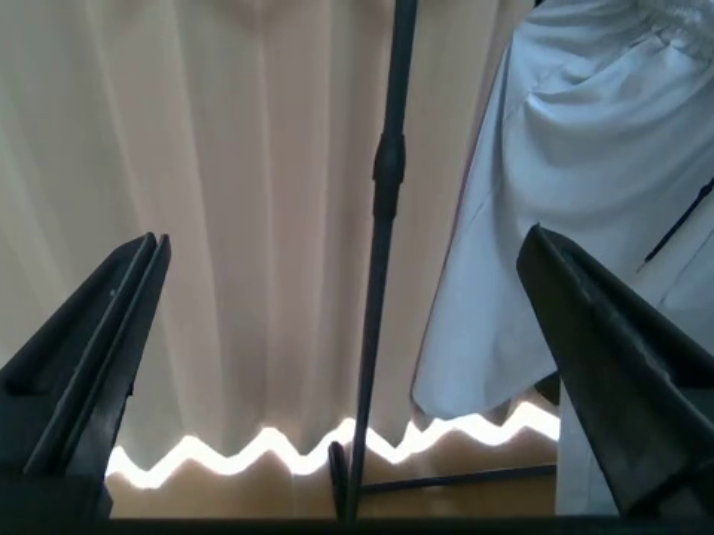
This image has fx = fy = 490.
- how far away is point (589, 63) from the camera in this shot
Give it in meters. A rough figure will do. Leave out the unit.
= 0.68
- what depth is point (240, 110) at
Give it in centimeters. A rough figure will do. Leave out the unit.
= 67
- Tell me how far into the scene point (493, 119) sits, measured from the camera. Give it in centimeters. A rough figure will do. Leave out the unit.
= 74
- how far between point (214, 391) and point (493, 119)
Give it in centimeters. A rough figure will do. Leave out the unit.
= 75
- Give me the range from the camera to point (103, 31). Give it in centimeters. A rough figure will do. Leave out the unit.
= 56
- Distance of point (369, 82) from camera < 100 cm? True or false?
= True.
